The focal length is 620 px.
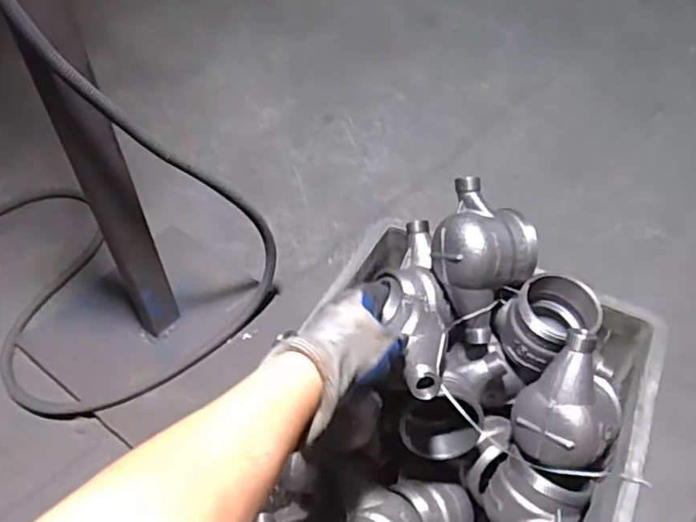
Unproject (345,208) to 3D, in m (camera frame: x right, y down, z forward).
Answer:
(-0.005, -0.091, 1.083)

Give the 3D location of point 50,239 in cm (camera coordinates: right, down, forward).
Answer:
(-49.7, -3.7, 103.0)

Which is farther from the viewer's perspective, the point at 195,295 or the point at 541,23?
the point at 541,23

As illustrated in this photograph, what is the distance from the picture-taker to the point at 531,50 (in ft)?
4.427

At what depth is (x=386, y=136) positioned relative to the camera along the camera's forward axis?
1193 millimetres

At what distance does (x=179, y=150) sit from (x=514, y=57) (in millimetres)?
726

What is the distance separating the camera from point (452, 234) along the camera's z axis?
0.587 m

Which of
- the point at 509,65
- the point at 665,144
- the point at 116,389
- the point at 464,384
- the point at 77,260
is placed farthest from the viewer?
the point at 509,65

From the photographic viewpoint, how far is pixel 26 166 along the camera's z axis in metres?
1.112

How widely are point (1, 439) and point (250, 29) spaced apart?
1.041m

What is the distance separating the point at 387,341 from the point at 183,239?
0.657m

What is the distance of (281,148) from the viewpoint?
1.172 meters

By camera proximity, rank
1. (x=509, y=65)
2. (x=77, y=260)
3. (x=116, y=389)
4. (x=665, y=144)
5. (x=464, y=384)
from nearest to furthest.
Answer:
(x=464, y=384) → (x=116, y=389) → (x=77, y=260) → (x=665, y=144) → (x=509, y=65)

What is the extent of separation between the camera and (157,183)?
3.436 ft

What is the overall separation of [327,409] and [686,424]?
2.031ft

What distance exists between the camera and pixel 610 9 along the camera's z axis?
4.712ft

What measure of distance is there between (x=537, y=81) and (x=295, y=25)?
22.37 inches

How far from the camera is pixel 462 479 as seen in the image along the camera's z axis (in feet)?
2.082

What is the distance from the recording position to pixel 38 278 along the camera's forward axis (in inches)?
38.61

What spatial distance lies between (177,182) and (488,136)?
58.2cm

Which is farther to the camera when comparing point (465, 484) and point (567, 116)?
point (567, 116)

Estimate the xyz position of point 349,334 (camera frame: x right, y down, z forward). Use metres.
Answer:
(0.001, 0.050, 0.422)

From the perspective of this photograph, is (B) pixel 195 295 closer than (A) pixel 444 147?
Yes
